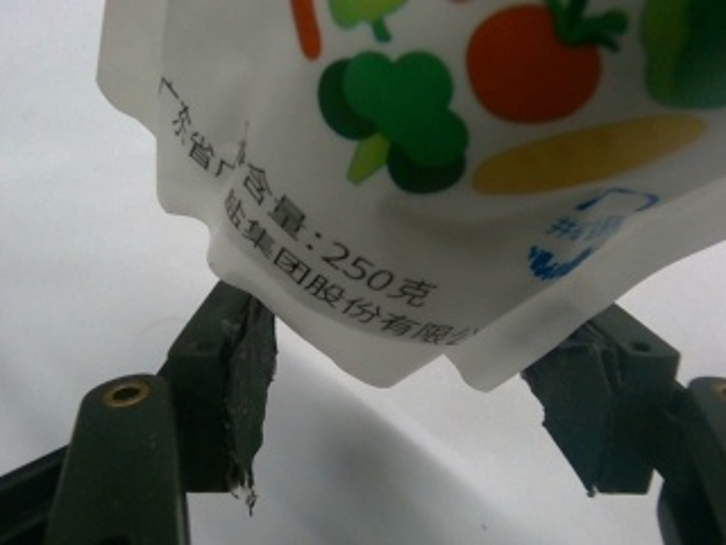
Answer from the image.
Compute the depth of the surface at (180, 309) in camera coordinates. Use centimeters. The surface at (180, 309) sits about 15.4 centimeters away.
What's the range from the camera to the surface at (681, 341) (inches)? I'd say 6.9 inches.
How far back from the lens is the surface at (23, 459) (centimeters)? Roughly 11.7 centimeters.
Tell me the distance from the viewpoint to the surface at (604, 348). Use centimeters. 7.2 centimeters or so.
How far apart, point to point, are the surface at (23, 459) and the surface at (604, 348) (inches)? About 5.1 inches, straight-line.
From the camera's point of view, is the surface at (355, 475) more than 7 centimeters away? Yes.
